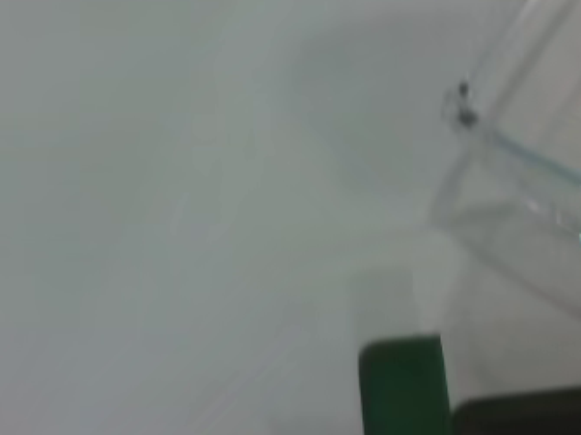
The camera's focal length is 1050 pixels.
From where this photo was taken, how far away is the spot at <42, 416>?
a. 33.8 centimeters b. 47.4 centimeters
a
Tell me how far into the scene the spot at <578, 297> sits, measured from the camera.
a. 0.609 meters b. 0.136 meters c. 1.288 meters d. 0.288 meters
d
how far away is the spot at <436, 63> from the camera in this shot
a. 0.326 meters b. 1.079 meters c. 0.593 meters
a
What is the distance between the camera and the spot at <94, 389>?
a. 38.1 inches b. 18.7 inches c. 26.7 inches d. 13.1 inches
d
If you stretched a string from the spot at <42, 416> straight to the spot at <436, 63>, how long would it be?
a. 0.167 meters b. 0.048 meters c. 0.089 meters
a
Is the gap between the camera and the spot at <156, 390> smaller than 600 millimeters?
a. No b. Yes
b
